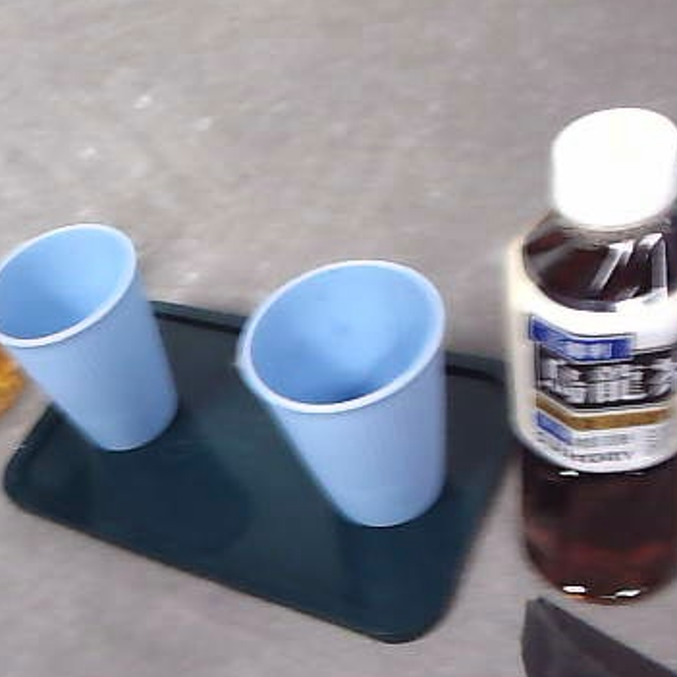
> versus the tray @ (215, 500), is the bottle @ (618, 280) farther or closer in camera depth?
Closer
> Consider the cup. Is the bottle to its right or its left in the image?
Right
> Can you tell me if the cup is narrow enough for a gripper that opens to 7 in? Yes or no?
Yes
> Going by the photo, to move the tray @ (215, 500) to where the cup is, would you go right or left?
Right
